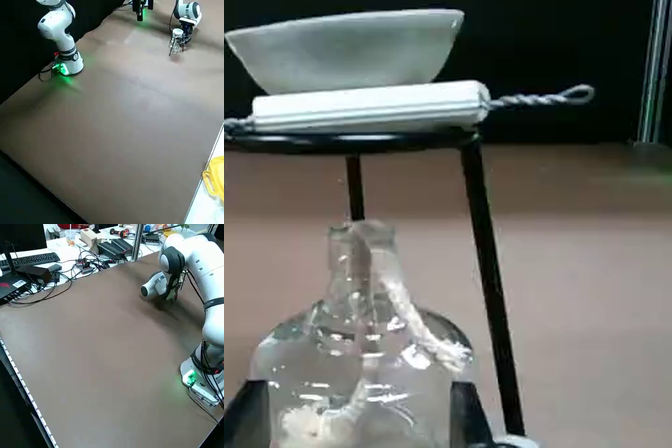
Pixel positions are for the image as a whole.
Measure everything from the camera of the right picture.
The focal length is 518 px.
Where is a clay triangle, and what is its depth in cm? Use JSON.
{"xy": [365, 104], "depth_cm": 11.7}
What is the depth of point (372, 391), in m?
0.154
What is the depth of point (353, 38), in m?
0.116
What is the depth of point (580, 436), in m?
0.209
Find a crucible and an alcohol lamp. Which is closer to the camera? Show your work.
Crucible: at (342, 46), depth ≈ 11.7 cm
Alcohol lamp: at (360, 394), depth ≈ 15.4 cm
Compare the depths: 11.7 < 15.4
Answer: crucible
